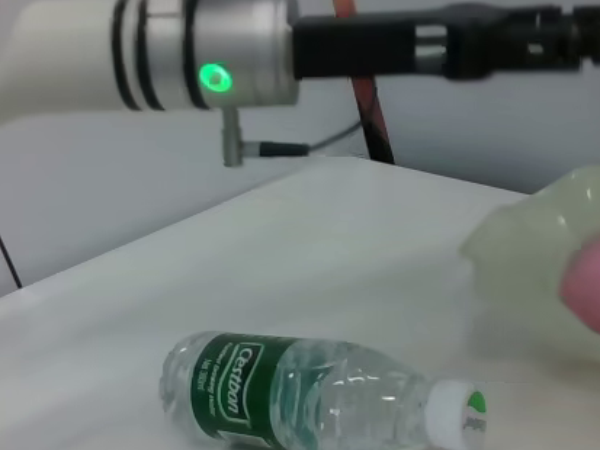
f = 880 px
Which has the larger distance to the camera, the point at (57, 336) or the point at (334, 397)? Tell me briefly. Probably the point at (57, 336).
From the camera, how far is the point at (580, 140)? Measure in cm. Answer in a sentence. It's about 68 cm away.
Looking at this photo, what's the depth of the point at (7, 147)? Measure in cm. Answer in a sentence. I'd say 80 cm.
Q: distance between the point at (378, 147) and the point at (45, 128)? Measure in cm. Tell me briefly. About 36 cm apart.
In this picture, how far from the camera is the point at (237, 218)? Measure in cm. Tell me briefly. About 85 cm.
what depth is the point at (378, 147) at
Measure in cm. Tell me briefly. Around 97 cm.
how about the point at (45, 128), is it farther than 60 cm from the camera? Yes.
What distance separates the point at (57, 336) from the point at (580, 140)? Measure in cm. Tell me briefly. About 43 cm.
